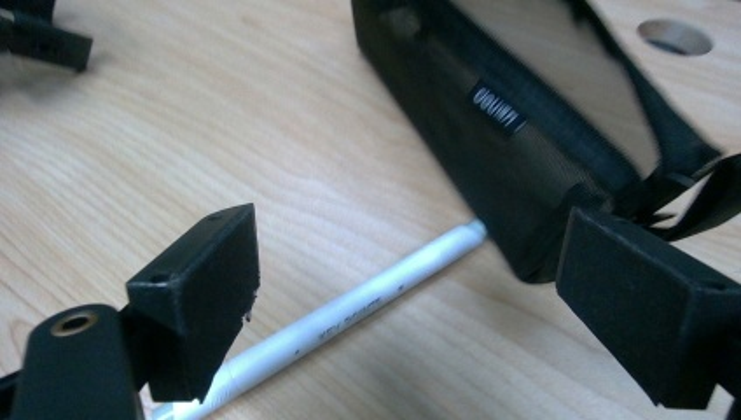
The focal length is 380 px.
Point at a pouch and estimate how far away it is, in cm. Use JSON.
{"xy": [511, 132], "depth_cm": 13.5}
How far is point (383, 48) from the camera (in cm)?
21.1
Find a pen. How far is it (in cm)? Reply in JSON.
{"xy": [339, 319], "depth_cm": 14.9}
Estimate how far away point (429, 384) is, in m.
0.14
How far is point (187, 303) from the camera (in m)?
0.07
